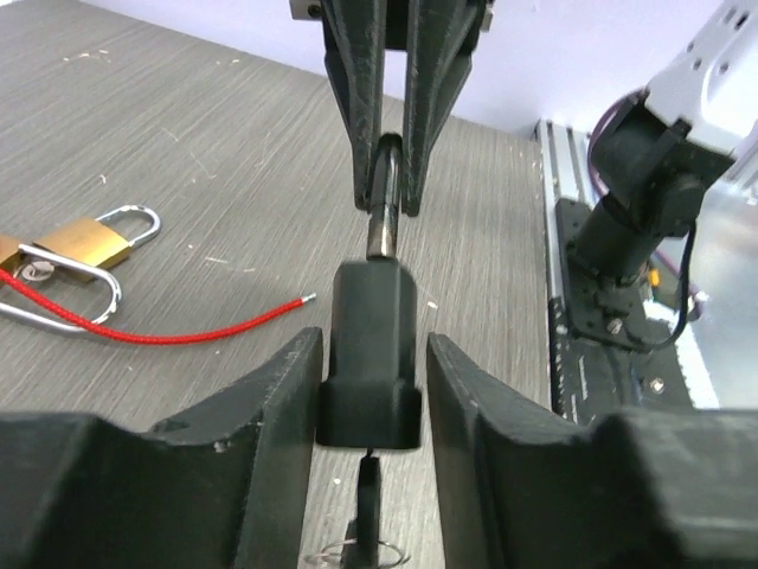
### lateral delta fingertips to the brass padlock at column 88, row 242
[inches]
Looks like 7.9 in to the left.

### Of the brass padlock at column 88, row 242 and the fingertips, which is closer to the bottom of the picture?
The fingertips are closer to the bottom edge than the brass padlock at column 88, row 242.

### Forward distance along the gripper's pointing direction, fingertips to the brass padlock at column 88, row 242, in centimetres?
Estimated 14.4 cm.

